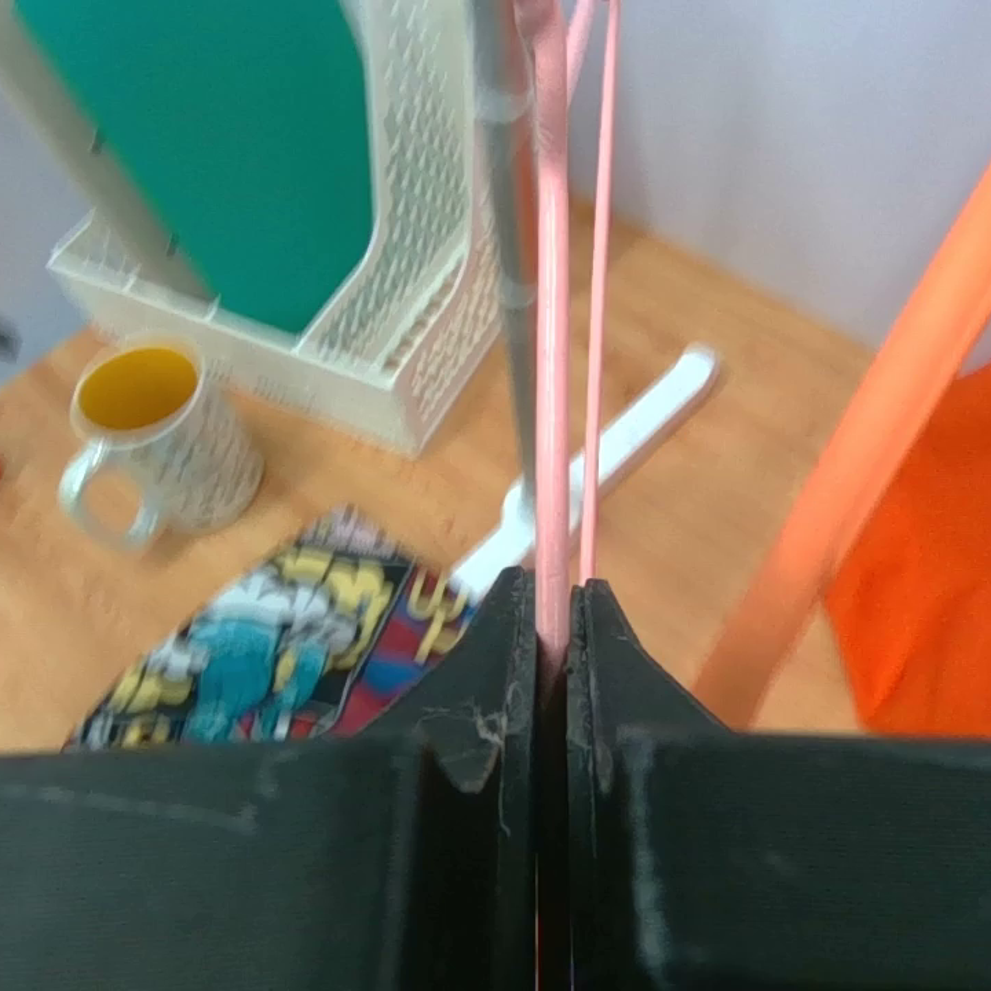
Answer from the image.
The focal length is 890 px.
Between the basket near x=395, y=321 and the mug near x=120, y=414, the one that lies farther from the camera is the basket.
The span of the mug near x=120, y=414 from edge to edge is 12.1 cm.
